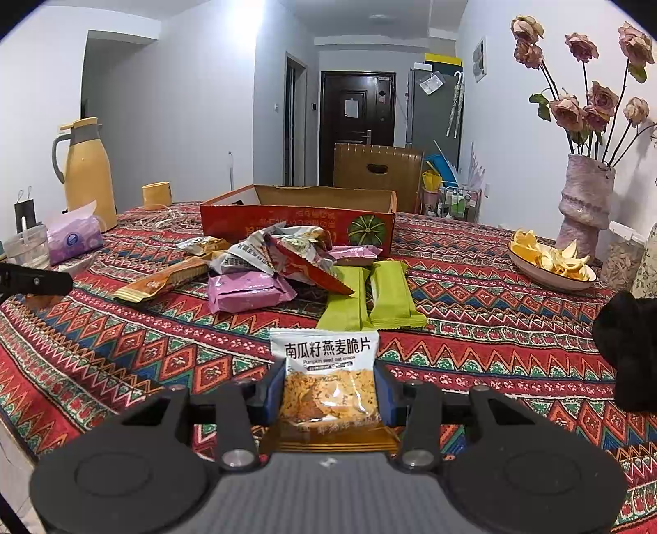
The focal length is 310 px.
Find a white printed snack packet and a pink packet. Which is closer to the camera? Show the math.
White printed snack packet: at (329, 392), depth ≈ 13.4 cm
Pink packet: at (249, 290), depth ≈ 31.8 cm
Compare the depths: 13.4 < 31.8
Closer: white printed snack packet
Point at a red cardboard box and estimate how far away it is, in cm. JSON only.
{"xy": [357, 215], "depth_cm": 44.0}
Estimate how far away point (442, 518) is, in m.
0.039
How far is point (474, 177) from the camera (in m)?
2.038
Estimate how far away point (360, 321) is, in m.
0.281
